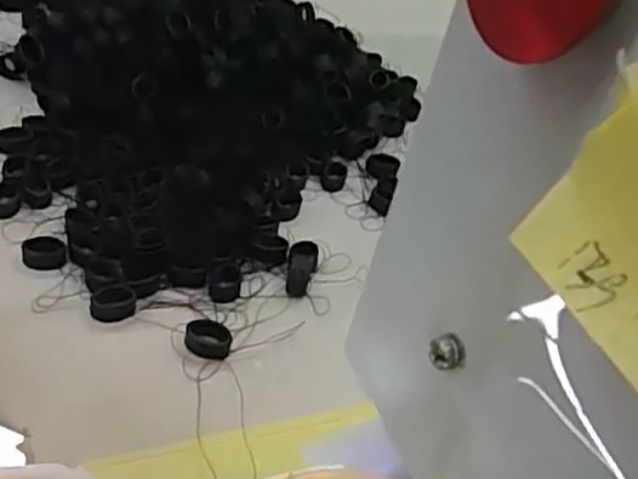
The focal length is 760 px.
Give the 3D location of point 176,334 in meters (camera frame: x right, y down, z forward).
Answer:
(-0.065, 0.043, 0.340)

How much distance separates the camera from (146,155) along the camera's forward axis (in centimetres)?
42.6

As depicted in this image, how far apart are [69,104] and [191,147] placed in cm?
7.8

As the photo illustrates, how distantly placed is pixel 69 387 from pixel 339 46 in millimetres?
322

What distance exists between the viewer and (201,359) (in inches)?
13.14

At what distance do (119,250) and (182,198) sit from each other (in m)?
0.051

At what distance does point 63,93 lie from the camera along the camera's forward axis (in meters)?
0.440

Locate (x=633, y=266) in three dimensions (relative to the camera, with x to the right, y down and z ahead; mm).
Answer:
(35, 3, 88)

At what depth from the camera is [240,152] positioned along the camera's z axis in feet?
1.456

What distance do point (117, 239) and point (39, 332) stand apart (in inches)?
2.56

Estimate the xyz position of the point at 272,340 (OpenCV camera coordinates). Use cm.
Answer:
(-2.2, 4.7, 35.0)

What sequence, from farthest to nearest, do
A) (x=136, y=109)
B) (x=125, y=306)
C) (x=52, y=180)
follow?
(x=136, y=109) > (x=52, y=180) > (x=125, y=306)

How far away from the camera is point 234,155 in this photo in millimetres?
440

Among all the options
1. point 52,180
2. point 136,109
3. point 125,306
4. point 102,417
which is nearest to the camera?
point 102,417

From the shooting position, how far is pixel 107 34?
46.6 cm

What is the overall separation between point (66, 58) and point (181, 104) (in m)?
0.079

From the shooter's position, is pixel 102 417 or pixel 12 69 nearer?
pixel 102 417

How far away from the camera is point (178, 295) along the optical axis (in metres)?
0.360

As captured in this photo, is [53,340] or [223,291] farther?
[223,291]

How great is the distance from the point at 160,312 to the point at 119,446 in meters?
0.074

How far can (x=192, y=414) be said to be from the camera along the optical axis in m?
0.312

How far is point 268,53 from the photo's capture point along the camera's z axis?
51.6 cm

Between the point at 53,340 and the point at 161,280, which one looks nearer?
the point at 53,340
